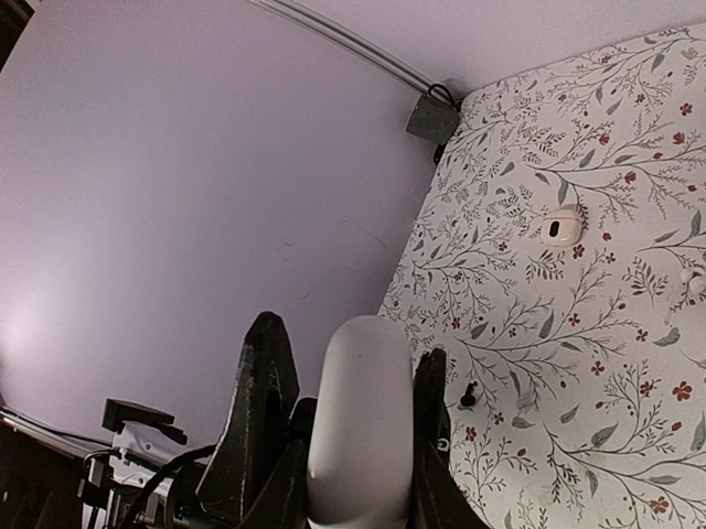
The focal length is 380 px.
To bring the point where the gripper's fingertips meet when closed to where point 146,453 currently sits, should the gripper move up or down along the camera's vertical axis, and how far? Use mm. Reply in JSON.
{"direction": "down", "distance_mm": 124}

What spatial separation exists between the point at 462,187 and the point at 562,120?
0.22m

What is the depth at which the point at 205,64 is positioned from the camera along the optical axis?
619 mm

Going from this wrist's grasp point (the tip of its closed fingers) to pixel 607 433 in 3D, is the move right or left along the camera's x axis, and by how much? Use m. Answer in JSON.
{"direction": "right", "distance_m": 0.227}

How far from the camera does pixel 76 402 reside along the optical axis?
0.60 metres

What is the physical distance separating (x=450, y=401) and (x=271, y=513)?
45.1cm

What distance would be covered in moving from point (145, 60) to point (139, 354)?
57.5 centimetres

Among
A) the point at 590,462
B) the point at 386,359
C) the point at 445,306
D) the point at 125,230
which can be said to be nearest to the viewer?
the point at 386,359

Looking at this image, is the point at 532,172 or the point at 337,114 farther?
the point at 337,114

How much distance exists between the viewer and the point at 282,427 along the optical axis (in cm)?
15.1

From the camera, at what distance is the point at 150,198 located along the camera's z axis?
0.62 metres

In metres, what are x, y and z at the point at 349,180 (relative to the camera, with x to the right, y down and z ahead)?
(-0.011, -0.167, 0.753)

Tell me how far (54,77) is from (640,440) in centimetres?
101.2

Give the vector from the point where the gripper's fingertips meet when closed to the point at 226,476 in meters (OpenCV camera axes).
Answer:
(-0.046, 0.022, 0.018)

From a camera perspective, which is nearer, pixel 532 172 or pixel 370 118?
pixel 532 172

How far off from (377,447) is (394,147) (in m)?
0.77

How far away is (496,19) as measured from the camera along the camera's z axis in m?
0.48

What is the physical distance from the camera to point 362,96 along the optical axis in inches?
29.12

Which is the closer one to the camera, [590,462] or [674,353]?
[674,353]

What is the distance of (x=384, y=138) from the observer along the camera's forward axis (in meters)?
0.77

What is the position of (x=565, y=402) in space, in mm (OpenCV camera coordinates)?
(211, 140, 318)

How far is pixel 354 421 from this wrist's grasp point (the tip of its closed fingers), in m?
0.03

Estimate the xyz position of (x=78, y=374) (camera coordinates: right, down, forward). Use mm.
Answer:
(-559, 227, 599)

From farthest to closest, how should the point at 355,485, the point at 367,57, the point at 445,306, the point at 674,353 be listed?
the point at 367,57 > the point at 445,306 > the point at 674,353 > the point at 355,485

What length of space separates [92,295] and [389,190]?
64.6cm

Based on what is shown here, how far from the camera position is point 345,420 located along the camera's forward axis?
0.08m

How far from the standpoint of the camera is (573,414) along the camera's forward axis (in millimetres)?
303
